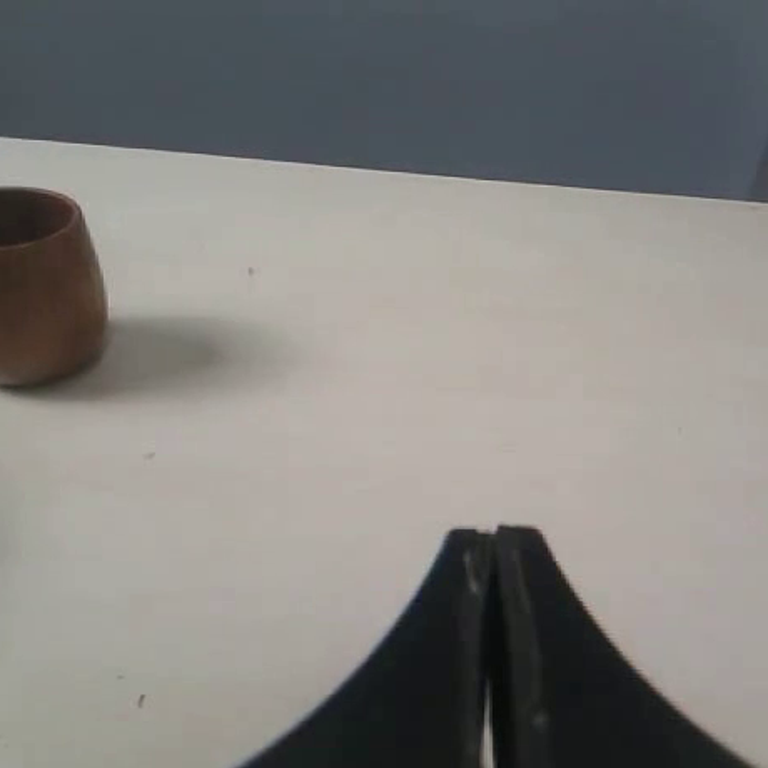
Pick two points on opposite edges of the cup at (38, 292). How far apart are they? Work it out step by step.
Actual size ~ 9.3 cm
Opposite edges: (38, 189), (38, 383)
Size in pixels = 383 - 189 = 194 px
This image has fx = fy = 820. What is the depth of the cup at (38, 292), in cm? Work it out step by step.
Distance from the camera = focal length * actual size / size in pixels = 820 * 9.3 / 194 = 39.3 cm
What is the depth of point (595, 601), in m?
0.332
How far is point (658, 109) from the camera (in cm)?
90.7
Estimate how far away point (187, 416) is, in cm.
39.4
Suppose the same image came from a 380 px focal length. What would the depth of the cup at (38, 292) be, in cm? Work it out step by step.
Distance from the camera = focal length * actual size / size in pixels = 380 * 9.3 / 194 = 18.2 cm
